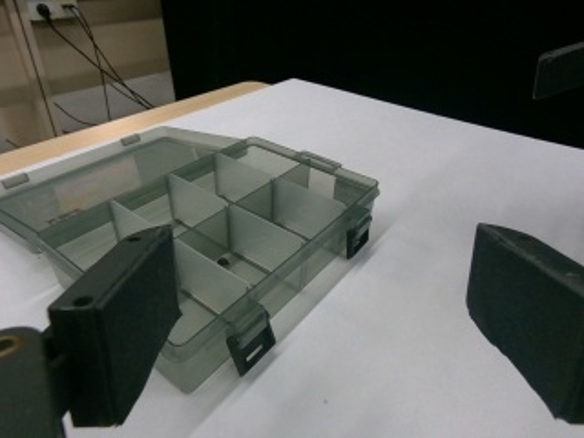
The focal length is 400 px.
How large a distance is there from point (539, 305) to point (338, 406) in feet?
0.487

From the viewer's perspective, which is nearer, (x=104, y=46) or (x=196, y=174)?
(x=196, y=174)

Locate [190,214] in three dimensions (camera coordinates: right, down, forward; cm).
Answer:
(-7.5, -0.3, 29.4)

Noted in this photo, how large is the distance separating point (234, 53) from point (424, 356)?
1.157 metres

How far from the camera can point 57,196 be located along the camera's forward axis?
0.321m

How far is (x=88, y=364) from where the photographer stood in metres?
0.058

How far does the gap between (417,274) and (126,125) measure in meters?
0.419

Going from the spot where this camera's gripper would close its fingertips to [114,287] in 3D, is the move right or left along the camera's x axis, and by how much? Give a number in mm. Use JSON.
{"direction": "left", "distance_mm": 38}

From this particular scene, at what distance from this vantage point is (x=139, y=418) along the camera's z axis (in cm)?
18.1

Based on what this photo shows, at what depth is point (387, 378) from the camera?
20.5cm

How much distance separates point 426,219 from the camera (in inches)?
12.87

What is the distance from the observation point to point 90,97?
1612 mm

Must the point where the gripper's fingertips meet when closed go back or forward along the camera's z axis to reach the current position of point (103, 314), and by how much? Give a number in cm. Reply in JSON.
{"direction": "back", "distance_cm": 5.5}

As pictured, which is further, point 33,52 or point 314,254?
point 33,52

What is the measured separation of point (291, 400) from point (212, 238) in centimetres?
11.4

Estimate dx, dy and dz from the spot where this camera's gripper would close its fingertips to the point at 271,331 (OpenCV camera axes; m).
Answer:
(-0.021, 0.053, 0.096)

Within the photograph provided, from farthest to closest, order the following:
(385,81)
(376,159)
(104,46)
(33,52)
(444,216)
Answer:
(104,46)
(33,52)
(385,81)
(376,159)
(444,216)

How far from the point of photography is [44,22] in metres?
1.363

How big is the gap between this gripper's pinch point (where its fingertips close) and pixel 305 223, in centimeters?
17.8

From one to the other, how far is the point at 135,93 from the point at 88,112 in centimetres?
20.8

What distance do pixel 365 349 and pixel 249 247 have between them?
10.0 centimetres

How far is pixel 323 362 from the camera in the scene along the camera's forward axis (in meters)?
0.211

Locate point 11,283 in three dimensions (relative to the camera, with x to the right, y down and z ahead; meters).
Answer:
(-0.177, 0.041, 0.247)

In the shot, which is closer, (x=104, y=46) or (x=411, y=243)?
(x=411, y=243)

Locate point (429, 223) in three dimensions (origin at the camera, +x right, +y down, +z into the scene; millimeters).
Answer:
(113, 4, 324)

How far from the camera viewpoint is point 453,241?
0.305 metres

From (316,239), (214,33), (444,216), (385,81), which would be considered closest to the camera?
(316,239)
